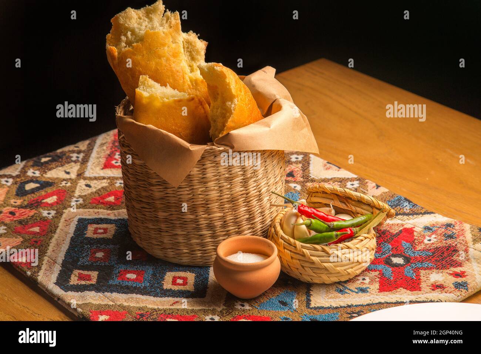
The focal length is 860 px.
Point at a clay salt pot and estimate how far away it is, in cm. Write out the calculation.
Pixel: (246, 271)
Endpoints: (213, 269), (280, 264)
Size in the image = sqrt((280 - 213)**2 + (269 - 264)**2) = 67 px
Actual size ~ 7.2 cm
Depth = focal length * actual size / size in the image = 860 * 7.2 / 67 = 92.4 cm
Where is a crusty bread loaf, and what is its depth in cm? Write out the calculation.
Pixel: (227, 100)
Endpoints: (213, 62), (238, 128)
Size in the image = sqrt((238 - 213)**2 + (128 - 62)**2) = 71 px
Actual size ~ 7.7 cm
Depth = focal length * actual size / size in the image = 860 * 7.7 / 71 = 93.3 cm
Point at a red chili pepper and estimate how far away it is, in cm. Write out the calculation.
Pixel: (310, 211)
Endpoints: (271, 191), (343, 219)
Size in the image = sqrt((343 - 271)**2 + (219 - 191)**2) = 77 px
Actual size ~ 8.9 cm
Depth = focal length * actual size / size in the image = 860 * 8.9 / 77 = 99.4 cm
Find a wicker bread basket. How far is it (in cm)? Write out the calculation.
Pixel: (202, 201)
Endpoints: (127, 210), (282, 192)
Size in the image = sqrt((282 - 127)**2 + (210 - 192)**2) = 156 px
Actual size ~ 17.8 cm
Depth = focal length * actual size / size in the image = 860 * 17.8 / 156 = 98.1 cm
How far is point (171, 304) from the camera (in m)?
0.961
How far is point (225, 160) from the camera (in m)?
0.952
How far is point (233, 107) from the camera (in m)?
0.947
